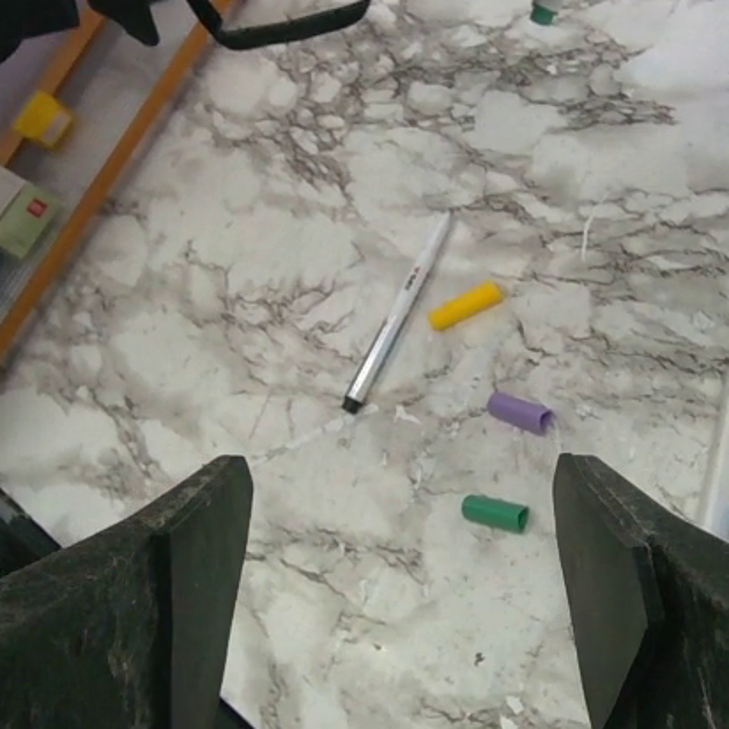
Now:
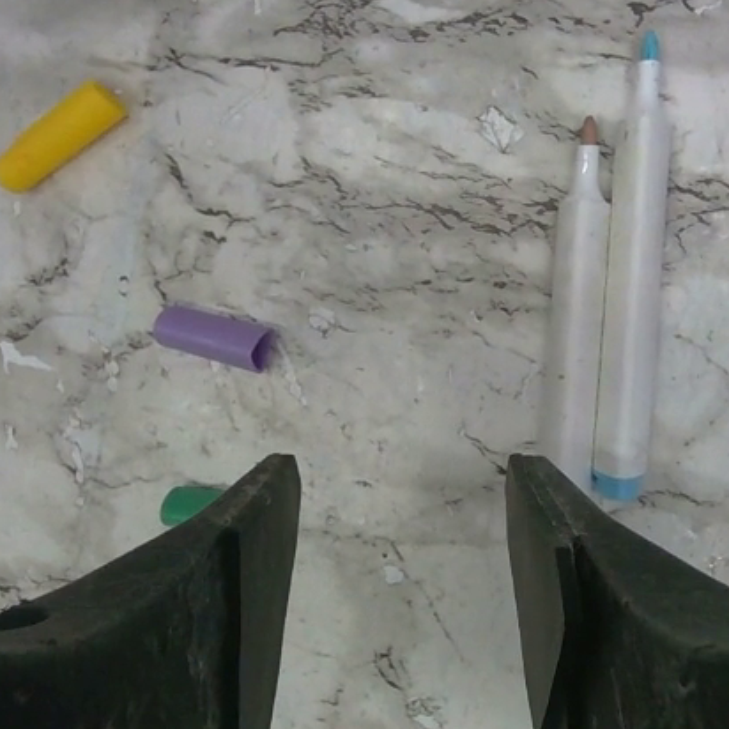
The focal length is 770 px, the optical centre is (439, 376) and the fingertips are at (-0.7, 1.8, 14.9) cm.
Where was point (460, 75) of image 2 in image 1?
[685, 294]
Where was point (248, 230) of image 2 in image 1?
[552, 360]
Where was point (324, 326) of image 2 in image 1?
[583, 414]
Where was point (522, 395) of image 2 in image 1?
[695, 464]
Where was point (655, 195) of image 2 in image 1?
out of view
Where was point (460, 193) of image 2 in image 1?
[675, 351]
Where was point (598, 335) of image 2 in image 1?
out of view
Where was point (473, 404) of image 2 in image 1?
[664, 466]
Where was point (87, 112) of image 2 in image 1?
[484, 295]
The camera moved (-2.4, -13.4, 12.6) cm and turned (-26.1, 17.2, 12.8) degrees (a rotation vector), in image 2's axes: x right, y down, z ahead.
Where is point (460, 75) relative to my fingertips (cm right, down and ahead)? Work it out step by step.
Match in image 1: (685, 294)
Lens distortion: small
With the camera's turn undone = (685, 294) rotated by (26.1, -17.2, -12.8) degrees = (395, -130)
Shift in y = -130 - 75 = -205 px
Pixels from centre = -130 - 376 = -506 px
Depth = (focal length × move down - pixels from centre × move ahead) / shift = (770 × (-13.4) - (-506) × 12.6) / (-205) = (-10318 - (-6375.6)) / (-205) = -3942.4 / (-205) = 19.2 cm
Right of the camera = (x - centre x) × depth / focal length = (460 - 439) × 19.2 / 770 = 0.5 cm
Down from the camera = (y - centre y) × depth / focal length = (75 - 376) × 19.2 / 770 = -7.5 cm
From the fingertips = (right, down, depth) - fingertips = (0.5, -7.5, 19.2) - (-0.7, 1.8, 14.9) = (1.2, -9.3, 4.3) cm
Between the fingers? no
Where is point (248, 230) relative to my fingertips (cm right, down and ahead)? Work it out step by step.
Match in image 1: (552, 360)
Lens distortion: small
With the camera's turn undone = (552, 360) rotated by (26.1, -17.2, -12.8) degrees = (265, -23)
Shift in y = -23 - 230 = -253 px
Pixels from centre = -23 - 376 = -399 px
Depth = (focal length × move down - pixels from centre × move ahead) / shift = (770 × (-13.4) - (-399) × 12.6) / (-253) = (-10318 - (-5027.4)) / (-253) = -5290.6 / (-253) = 20.9 cm
Right of the camera = (x - centre x) × depth / focal length = (248 - 439) × 20.9 / 770 = -5.2 cm
Down from the camera = (y - centre y) × depth / focal length = (230 - 376) × 20.9 / 770 = -4.0 cm
From the fingertips = (right, down, depth) - fingertips = (-5.2, -4.0, 20.9) - (-0.7, 1.8, 14.9) = (-4.5, -5.8, 6.0) cm
Between the fingers? no
